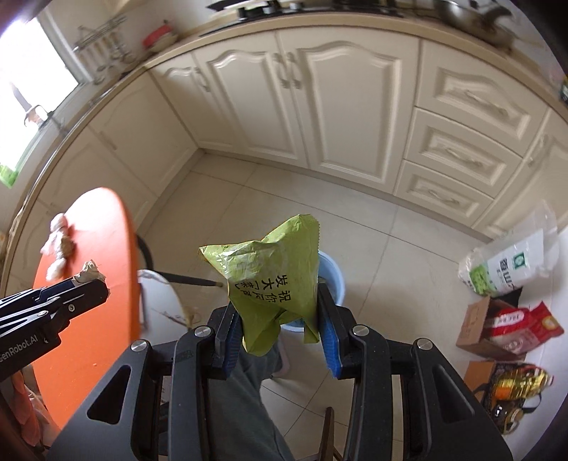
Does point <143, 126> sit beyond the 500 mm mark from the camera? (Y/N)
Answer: Y
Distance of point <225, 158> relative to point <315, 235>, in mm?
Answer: I'd say 1340 mm.
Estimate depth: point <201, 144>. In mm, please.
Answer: Point <201, 144> sits about 1254 mm away.
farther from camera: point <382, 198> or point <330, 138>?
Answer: The farther one is point <382, 198>.
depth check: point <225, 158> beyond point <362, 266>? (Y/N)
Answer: Y
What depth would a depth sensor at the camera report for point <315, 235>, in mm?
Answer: I'd say 92 mm.
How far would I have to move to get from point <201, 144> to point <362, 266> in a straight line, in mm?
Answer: Roughly 1167 mm.
